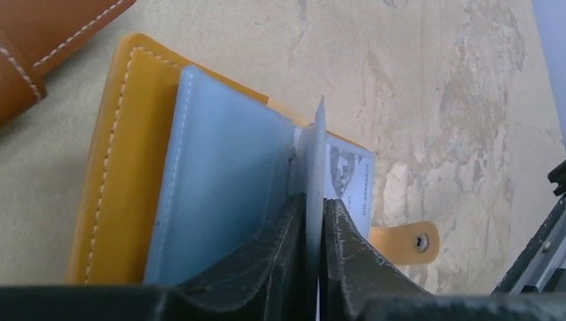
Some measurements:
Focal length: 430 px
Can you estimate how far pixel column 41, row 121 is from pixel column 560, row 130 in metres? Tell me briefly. Straight-line distance, pixel column 560, row 130 to pixel column 41, row 121: 0.574m.
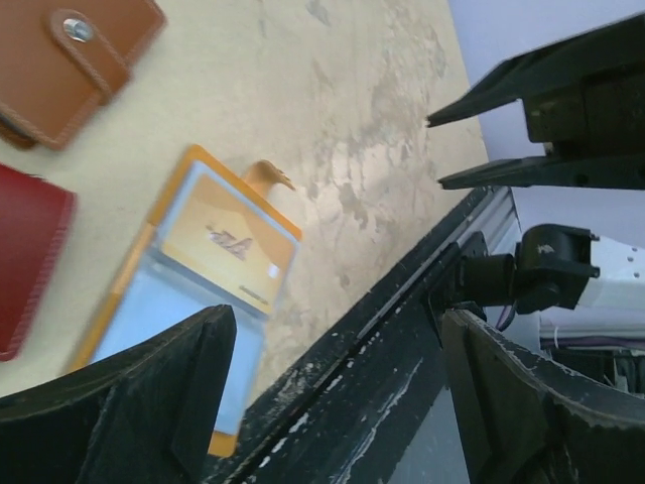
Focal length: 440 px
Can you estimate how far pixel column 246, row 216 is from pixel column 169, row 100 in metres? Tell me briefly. Straight-line distance, pixel column 169, row 100 to pixel column 246, row 216: 0.081m.
